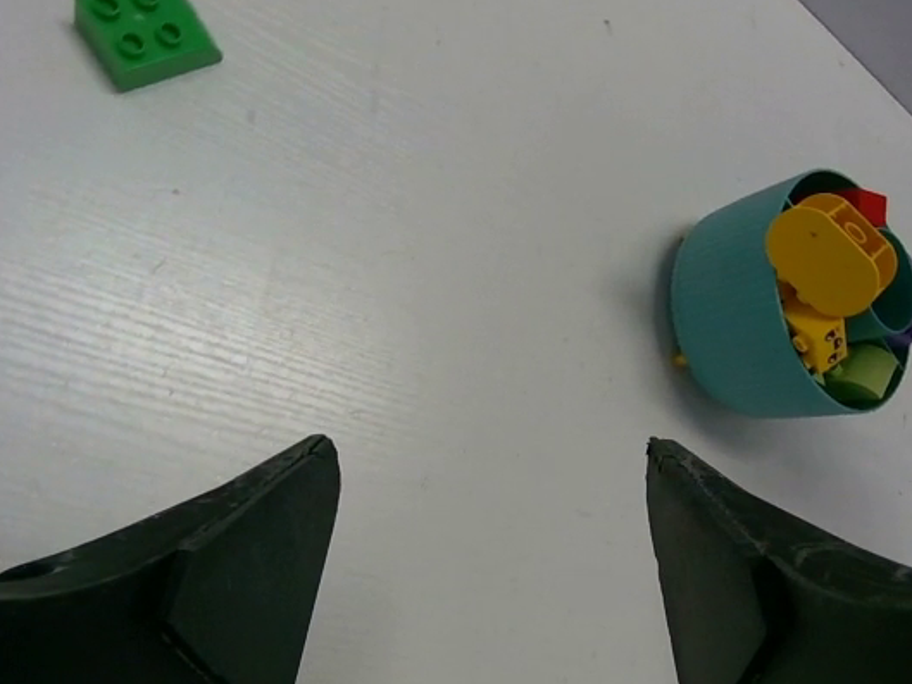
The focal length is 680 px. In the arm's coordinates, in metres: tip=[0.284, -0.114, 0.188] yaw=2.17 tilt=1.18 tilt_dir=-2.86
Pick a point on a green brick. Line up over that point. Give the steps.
Green brick: at (142, 30)
Spot straight below the gripper: (255, 477)
Error right in the picture ≈ -0.064 m
Error up in the picture ≈ 0.176 m
Picture right, in the arm's axes = (cos(yaw), sin(yaw)) = (cos(2.17), sin(2.17)) = (-0.564, 0.826)
Picture up, in the arm's axes = (-sin(yaw), cos(yaw)) = (-0.826, -0.564)
Move = error right × picture right + error up × picture up = -0.064 × (-0.564, 0.826) + 0.176 × (-0.826, -0.564) = (-0.109, -0.152) m
Target = tip + move = (0.284, -0.114) + (-0.109, -0.152) = (0.175, -0.266) m
Length of the move = √((-0.109)² + (-0.152)²) = 0.187 m
Lined up before the move (within 0.02 m)? 0.187 ≥ 0.02, so no
